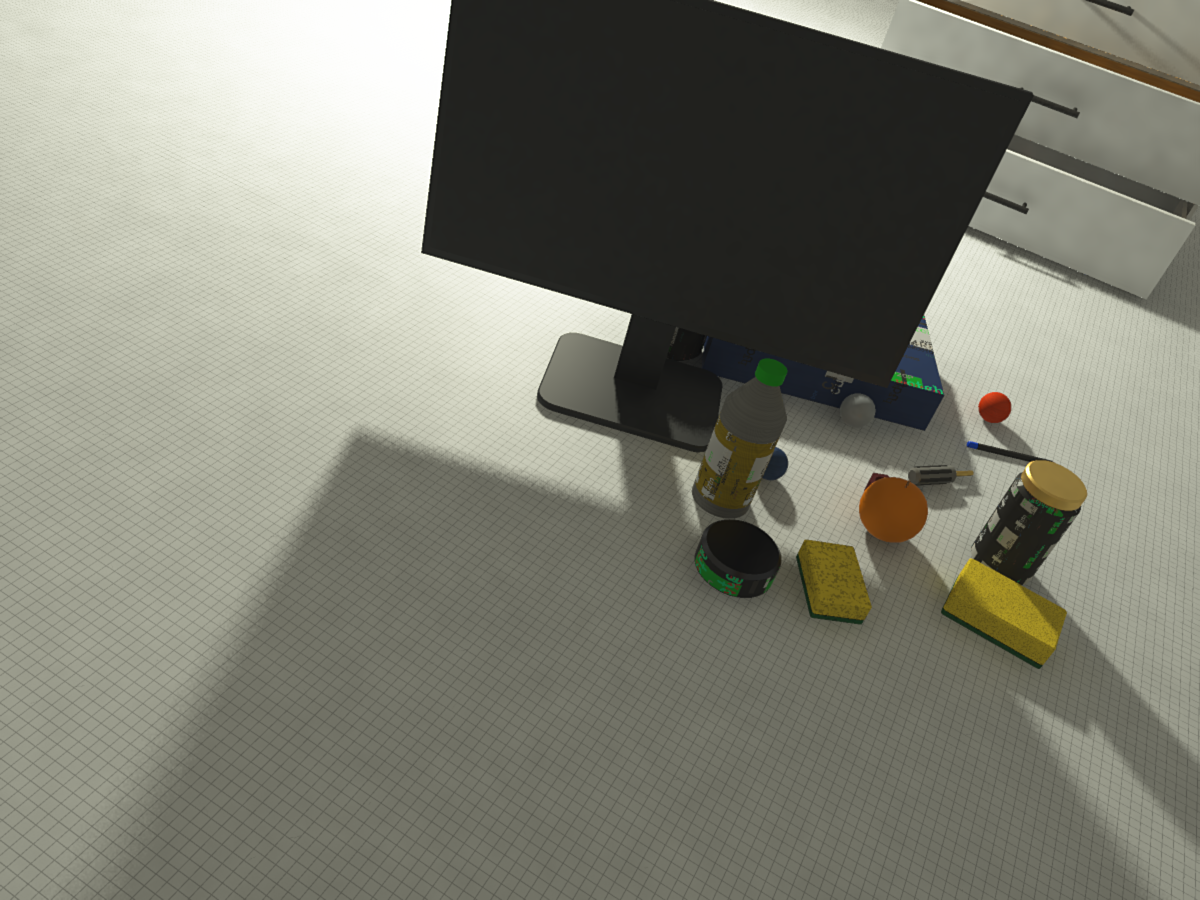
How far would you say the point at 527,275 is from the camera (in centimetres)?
115.4

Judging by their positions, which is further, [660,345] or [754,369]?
[754,369]

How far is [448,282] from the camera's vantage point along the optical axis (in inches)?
52.53

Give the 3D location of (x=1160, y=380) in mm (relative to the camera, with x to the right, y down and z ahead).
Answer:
(895, -111, 1577)

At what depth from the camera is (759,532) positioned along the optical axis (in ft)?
3.375

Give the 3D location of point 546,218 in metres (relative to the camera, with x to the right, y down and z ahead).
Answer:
(-0.060, -0.259, 1.106)

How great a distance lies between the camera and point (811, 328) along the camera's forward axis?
1.130 m

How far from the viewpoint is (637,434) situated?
1.163 m

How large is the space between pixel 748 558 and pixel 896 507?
196 millimetres

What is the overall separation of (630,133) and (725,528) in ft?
1.389

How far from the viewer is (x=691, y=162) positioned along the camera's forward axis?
1038 mm

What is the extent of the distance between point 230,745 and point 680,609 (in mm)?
425

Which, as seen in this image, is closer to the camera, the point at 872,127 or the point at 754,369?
the point at 872,127

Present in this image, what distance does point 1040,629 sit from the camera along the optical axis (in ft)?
3.320

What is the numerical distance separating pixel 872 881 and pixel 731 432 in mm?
440

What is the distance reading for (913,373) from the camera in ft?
4.258

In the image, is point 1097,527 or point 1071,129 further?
point 1071,129
